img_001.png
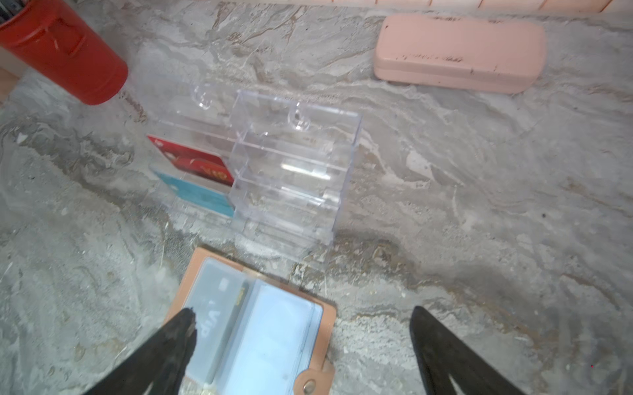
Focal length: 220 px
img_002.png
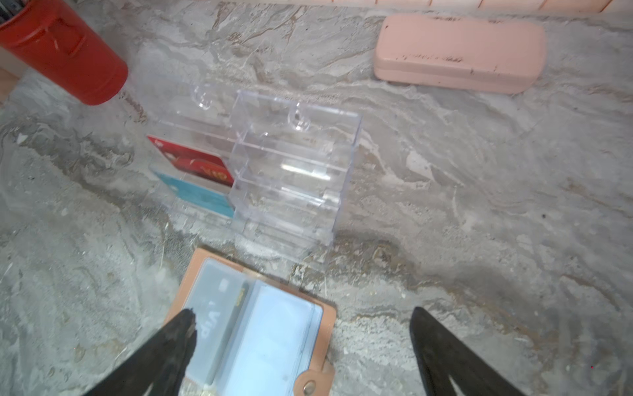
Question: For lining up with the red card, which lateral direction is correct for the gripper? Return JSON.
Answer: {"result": "left"}

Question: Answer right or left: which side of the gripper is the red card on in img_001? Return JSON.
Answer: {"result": "left"}

